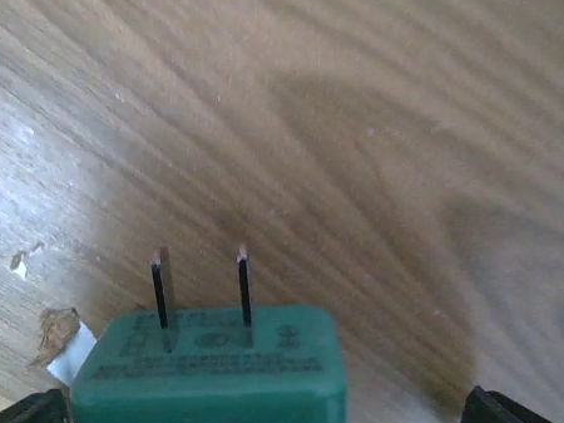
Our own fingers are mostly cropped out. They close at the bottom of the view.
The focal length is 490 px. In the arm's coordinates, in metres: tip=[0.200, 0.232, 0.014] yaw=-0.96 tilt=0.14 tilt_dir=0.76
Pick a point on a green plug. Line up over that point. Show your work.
Green plug: at (209, 411)
Spot straight below the gripper: (266, 419)
Offset right in the picture ≈ -0.007 m
Offset up in the picture ≈ 0.017 m
Picture right, in the arm's axes = (cos(yaw), sin(yaw)) = (cos(-0.96), sin(-0.96)) = (0.574, -0.819)
Picture up, in the arm's axes = (-sin(yaw), cos(yaw)) = (0.819, 0.574)
Move = offset right · picture right + offset up · picture up = -0.007 · (0.574, -0.819) + 0.017 · (0.819, 0.574) = (0.010, 0.015) m
New position = tip + move = (0.200, 0.232) + (0.010, 0.015) = (0.210, 0.247) m
Length of the move = √(0.010² + 0.015²) = 0.018 m
Lined up already (within 0.02 m)? 0.018 < 0.02, so yes
